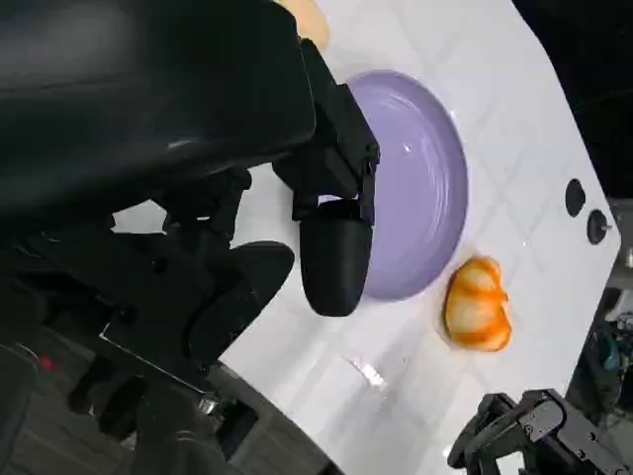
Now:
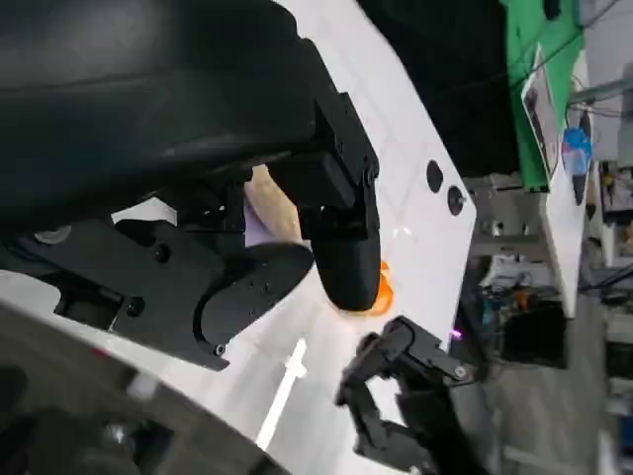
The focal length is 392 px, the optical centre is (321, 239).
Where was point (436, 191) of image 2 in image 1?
[575, 215]
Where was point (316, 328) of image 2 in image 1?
[418, 355]
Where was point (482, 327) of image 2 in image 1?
[603, 371]
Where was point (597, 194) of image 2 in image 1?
out of view
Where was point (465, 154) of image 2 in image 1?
[611, 171]
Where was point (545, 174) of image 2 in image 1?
out of view
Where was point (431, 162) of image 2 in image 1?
[573, 182]
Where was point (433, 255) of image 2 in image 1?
[561, 289]
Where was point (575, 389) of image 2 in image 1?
out of view
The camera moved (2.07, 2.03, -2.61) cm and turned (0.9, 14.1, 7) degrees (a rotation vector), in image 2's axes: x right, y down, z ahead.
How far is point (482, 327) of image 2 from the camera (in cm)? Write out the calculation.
Same point in image 1: (603, 371)
Lens distortion: small
Corrected for the turn = (603, 371) rotated by (-0.9, -14.1, -7) degrees = (489, 335)
Disparity in y = 335 - 327 = 8 px, too small to triangulate
Depth: about 119.9 cm
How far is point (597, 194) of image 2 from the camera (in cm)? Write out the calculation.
Same point in image 1: out of view, so can't triangulate
Depth: about 194.8 cm
